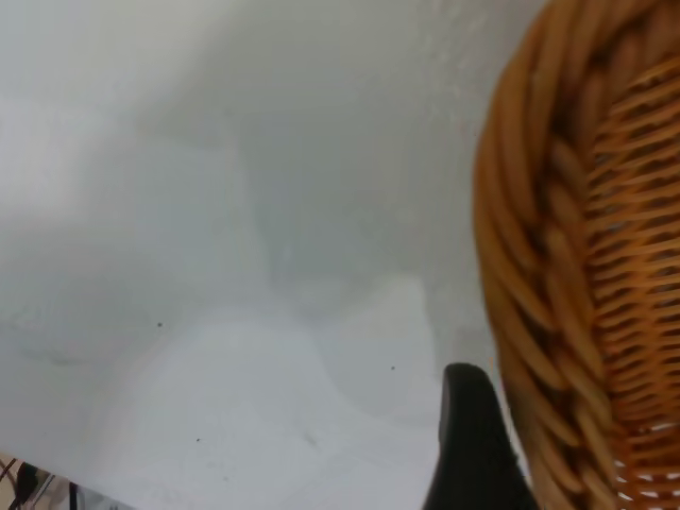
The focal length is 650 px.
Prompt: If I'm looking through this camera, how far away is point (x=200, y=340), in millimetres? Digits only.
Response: 214

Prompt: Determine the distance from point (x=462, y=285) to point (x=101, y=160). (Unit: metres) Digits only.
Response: 0.12

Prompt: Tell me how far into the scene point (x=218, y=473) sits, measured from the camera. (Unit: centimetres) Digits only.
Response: 24

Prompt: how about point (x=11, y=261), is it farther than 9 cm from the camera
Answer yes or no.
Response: yes

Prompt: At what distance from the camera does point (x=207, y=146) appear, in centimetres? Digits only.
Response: 19

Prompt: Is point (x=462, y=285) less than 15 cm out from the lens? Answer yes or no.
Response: no

